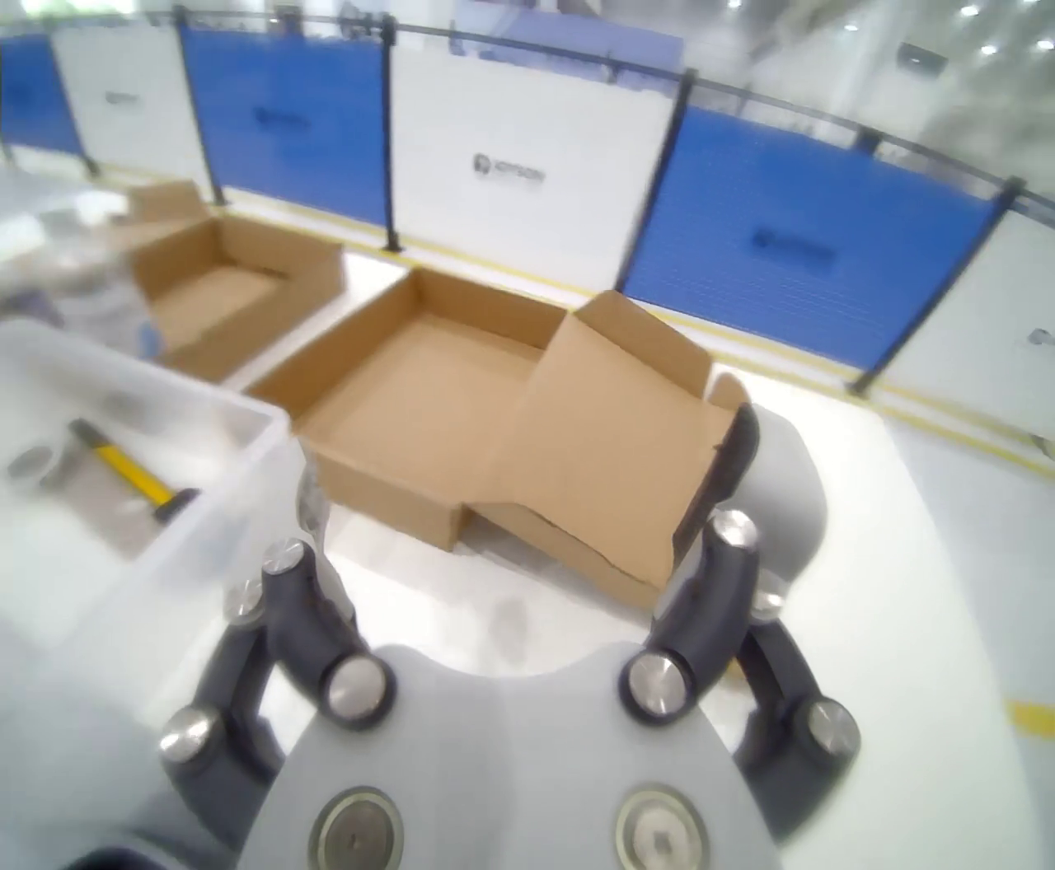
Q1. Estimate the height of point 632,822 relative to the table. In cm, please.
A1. 24.6

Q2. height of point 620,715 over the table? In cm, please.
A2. 24.3

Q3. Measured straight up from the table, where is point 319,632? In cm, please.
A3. 23.1

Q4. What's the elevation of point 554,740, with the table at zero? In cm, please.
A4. 24.2

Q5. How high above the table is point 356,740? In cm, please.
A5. 23.7

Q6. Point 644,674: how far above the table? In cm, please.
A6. 24.7

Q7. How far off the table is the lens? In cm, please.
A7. 30.9

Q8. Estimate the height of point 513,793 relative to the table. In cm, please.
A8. 24.2

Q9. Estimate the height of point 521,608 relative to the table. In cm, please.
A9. 0.0

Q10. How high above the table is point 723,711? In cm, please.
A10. 0.0

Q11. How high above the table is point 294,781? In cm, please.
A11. 23.6

